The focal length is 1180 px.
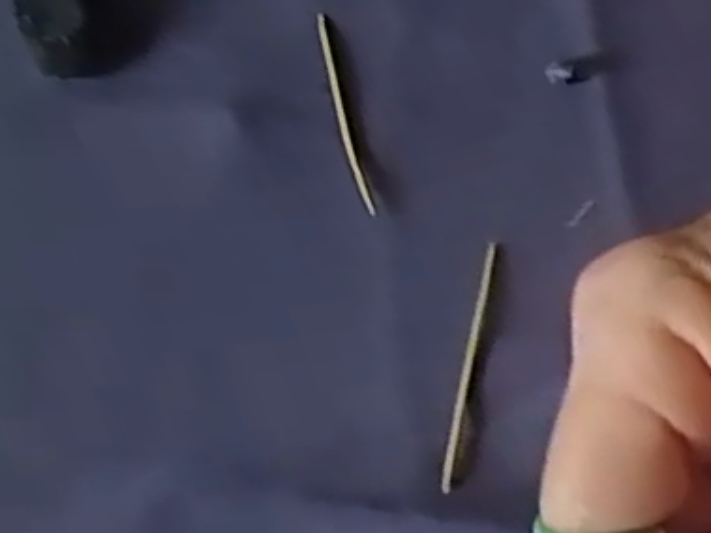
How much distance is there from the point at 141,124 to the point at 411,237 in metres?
0.08

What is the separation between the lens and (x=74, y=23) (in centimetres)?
30.6

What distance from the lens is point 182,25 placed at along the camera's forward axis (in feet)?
1.02

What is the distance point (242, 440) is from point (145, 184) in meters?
0.07

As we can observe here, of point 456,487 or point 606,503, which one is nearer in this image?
point 606,503

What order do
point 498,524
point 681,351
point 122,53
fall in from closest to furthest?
point 681,351, point 498,524, point 122,53

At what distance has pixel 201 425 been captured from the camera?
0.27 meters

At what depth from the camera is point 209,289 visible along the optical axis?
0.28 meters

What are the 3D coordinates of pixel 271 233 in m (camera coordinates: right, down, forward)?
(-0.020, -0.008, 0.285)

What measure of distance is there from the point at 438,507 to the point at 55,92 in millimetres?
146

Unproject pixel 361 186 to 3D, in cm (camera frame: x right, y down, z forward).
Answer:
(0.1, -2.0, 28.8)

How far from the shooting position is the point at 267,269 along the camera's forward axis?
28.3 centimetres

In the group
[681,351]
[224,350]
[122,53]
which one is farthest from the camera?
[122,53]

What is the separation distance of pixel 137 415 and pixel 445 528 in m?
0.08

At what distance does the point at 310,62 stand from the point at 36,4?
2.84 inches

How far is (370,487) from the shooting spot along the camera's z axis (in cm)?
25.4

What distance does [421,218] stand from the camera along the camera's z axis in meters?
0.28

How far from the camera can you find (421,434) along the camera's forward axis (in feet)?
0.84

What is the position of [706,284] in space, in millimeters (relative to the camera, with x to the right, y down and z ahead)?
(54, 3, 180)

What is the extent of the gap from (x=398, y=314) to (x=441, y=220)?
2.7cm

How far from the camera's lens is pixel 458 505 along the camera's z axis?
0.25 meters

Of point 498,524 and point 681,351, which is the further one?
point 498,524

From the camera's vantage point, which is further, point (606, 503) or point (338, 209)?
point (338, 209)
